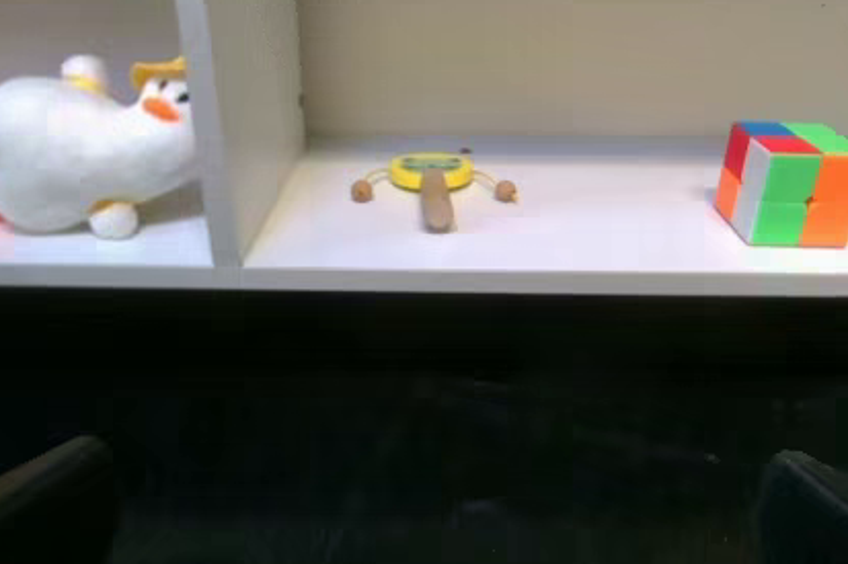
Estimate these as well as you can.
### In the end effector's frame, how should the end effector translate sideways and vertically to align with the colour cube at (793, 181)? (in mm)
right 164 and down 49

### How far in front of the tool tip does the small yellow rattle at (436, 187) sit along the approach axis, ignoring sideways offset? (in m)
0.274

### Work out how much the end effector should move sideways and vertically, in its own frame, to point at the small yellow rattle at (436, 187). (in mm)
left 6 and down 74

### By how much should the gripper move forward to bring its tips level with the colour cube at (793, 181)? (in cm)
22.4

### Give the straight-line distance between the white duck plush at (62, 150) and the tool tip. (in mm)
280

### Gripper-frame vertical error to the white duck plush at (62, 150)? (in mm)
down 32

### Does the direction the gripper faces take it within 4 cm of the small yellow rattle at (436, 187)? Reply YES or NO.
NO

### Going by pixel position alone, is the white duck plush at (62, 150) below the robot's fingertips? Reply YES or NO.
NO

